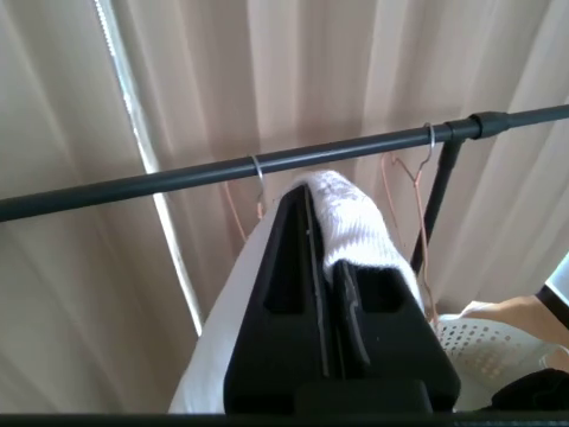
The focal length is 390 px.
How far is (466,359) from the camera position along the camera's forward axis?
4.464 feet

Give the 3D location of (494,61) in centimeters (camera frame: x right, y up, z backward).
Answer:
(42.4, 30.8, -77.6)

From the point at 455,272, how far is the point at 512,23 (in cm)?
82.6

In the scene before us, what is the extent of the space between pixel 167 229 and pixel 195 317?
0.31 m

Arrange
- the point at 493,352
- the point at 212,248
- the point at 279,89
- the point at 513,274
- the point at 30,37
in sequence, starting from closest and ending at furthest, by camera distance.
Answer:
the point at 30,37 → the point at 279,89 → the point at 212,248 → the point at 493,352 → the point at 513,274

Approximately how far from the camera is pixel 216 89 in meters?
0.67

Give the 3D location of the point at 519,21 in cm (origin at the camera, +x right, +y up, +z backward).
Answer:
(44.8, 36.5, -73.1)

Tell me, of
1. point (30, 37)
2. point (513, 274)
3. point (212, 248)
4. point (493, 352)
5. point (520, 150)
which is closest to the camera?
point (30, 37)

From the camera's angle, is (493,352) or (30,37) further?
(493,352)

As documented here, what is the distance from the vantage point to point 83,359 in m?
0.97

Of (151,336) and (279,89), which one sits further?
(151,336)

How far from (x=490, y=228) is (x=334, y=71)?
80.7 centimetres

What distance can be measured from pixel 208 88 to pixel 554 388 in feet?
3.72

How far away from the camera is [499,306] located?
1.68 metres

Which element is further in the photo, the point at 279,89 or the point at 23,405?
the point at 23,405

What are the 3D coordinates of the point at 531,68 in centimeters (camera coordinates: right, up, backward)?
(51.9, 30.5, -80.6)

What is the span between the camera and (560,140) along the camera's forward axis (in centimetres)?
101.6

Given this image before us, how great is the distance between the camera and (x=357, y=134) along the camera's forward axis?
0.76 meters

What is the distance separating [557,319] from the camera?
1621mm

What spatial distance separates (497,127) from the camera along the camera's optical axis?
1.547ft

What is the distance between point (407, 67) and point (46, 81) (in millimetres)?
626

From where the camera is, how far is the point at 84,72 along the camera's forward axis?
0.56 metres

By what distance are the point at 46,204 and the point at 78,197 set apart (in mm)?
29
